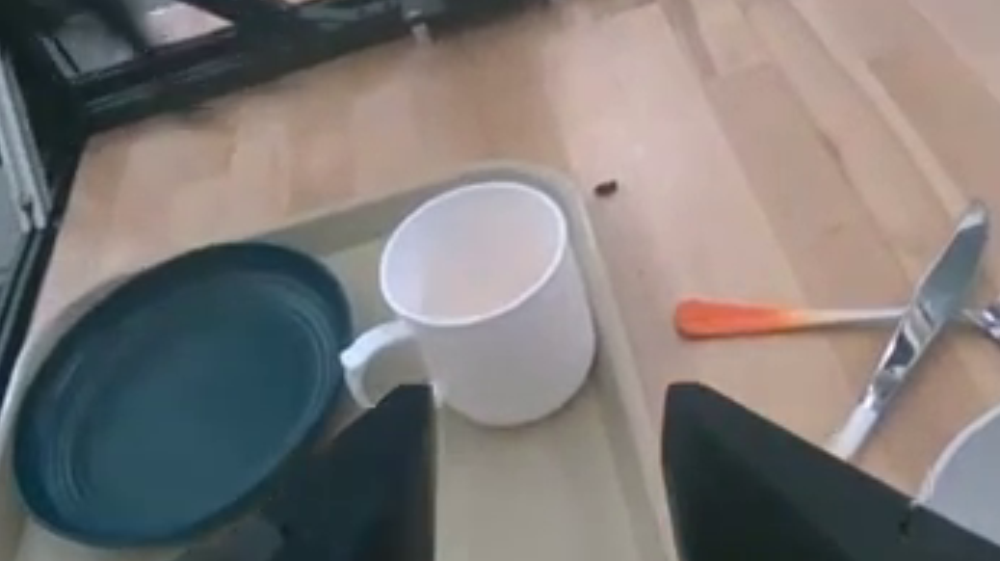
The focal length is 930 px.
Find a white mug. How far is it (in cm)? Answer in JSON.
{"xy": [478, 267], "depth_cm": 44.1}
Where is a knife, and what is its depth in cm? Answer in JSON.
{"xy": [940, 296], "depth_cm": 43.1}
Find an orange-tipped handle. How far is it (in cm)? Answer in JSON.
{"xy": [709, 319], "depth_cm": 46.7}
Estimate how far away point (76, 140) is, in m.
0.779
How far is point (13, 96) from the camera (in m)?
0.728
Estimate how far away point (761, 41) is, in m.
0.614
